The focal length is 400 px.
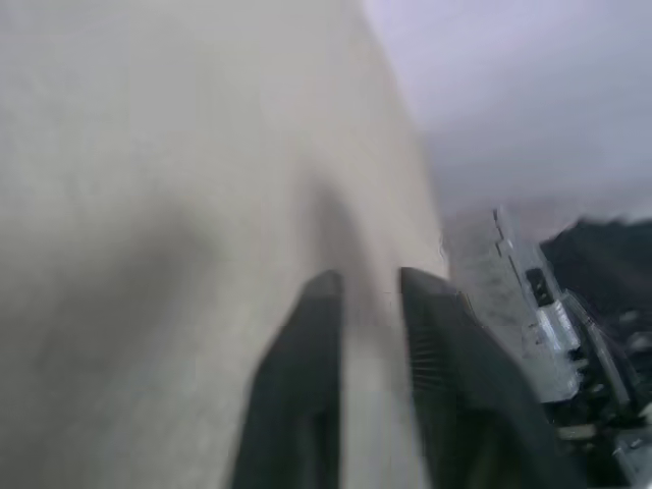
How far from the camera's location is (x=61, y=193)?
0.092 metres

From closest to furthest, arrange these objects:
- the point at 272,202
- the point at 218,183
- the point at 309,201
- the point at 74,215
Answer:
the point at 74,215, the point at 218,183, the point at 272,202, the point at 309,201

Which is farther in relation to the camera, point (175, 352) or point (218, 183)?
point (218, 183)

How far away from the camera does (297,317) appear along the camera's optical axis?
0.250 feet

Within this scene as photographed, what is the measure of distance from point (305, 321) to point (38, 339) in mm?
55

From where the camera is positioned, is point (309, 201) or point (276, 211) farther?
point (309, 201)

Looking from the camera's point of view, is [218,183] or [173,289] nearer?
[173,289]

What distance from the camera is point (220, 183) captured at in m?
0.147

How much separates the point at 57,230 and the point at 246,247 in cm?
6.7

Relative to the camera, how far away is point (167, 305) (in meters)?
0.106

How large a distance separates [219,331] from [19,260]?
0.054m

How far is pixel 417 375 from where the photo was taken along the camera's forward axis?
0.265 ft

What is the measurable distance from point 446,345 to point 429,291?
14 mm

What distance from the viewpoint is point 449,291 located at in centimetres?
8.0

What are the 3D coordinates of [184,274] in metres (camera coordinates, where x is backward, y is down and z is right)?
(-0.114, 0.008, -0.040)

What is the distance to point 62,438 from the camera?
0.082 meters

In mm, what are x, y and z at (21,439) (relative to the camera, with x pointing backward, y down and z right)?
(-77, 38, -59)

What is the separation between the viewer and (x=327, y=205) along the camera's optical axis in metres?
0.235

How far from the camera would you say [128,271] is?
100 millimetres

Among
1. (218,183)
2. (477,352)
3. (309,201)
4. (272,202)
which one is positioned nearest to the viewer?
(477,352)

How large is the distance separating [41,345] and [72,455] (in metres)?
0.024

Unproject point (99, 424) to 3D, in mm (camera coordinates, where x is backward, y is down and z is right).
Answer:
(-86, 39, -49)
